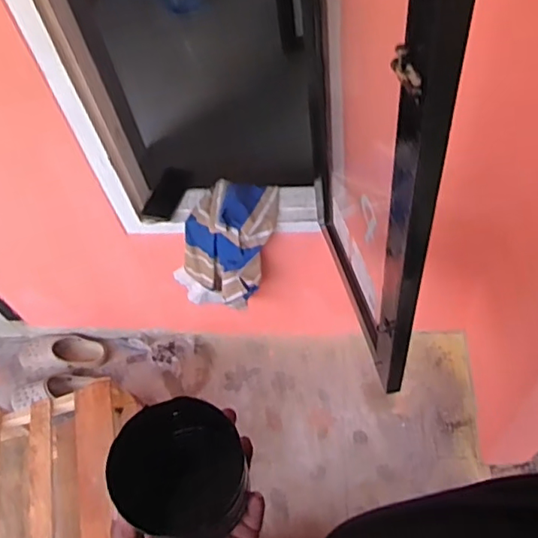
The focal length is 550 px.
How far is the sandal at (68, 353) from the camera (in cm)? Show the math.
Opposite edges: (18, 353), (108, 353)
Real size ≈ 28.0 cm
Apparent size = 108 − 18 = 90 px
Depth = focal length × real size / apparent size = 550 × 28.0 / 90 = 171.1 cm
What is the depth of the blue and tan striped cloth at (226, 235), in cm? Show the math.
Opposite edges: (239, 183), (213, 303)
Real size ≈ 31.0 cm
Apparent size = √((239 − 213)² + (303 − 183)²) = 123 px
Depth = focal length × real size / apparent size = 550 × 31.0 / 123 = 138.6 cm
